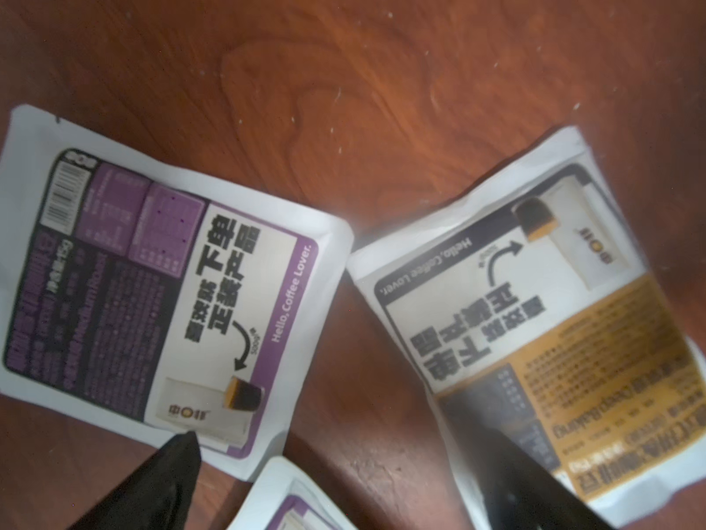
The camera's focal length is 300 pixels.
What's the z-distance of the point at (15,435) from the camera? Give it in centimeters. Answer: 11.4 cm
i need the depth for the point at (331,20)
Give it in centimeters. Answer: 10.9 cm
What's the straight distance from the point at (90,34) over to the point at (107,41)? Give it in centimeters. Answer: 0.7 cm
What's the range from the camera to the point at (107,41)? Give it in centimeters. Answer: 10.9 cm
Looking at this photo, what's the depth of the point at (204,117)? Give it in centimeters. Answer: 11.0 cm
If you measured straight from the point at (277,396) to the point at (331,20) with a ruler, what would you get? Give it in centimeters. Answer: 13.1 cm
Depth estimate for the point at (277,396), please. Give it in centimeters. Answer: 10.9 cm
